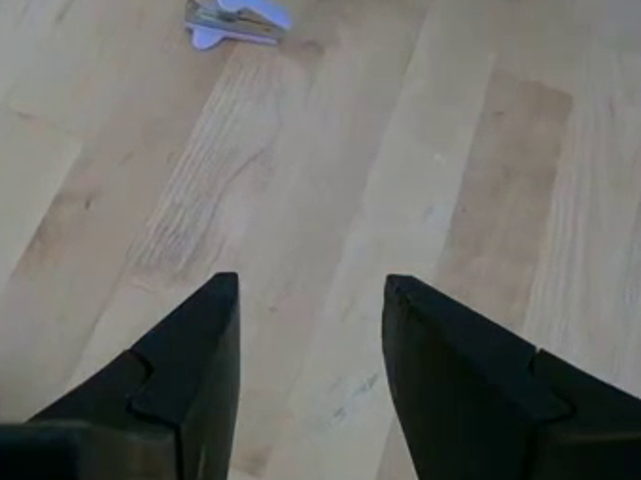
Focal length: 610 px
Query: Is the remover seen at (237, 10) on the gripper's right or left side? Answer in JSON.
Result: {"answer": "left"}
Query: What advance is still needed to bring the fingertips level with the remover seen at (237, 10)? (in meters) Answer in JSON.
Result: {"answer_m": 0.23}
